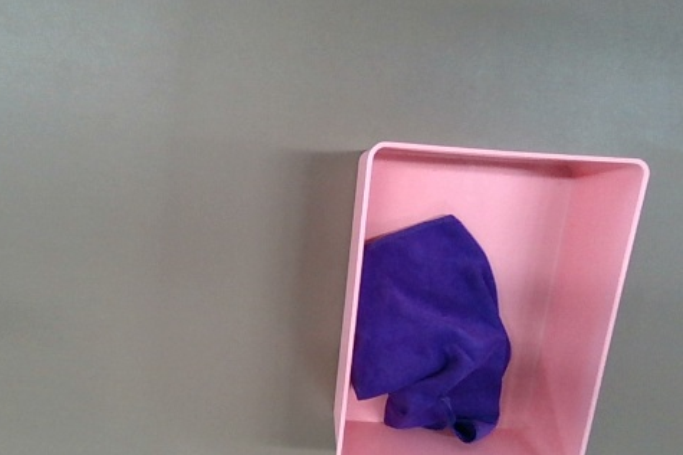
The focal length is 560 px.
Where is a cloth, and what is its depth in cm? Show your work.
Pixel: (434, 324)
Edges: (423, 427), (446, 215)
Span in pixels = sqrt((446 - 423)^2 + (427 - 215)^2) = 213 px
Real span: about 23.2 cm
Depth = focal length * real span / span in pixels = 560 * 23.2 / 213 = 61.0 cm
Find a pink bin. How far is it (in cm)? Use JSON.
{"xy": [351, 317], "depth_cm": 51.9}
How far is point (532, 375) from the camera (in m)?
0.625
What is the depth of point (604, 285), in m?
0.524
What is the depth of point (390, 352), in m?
0.592
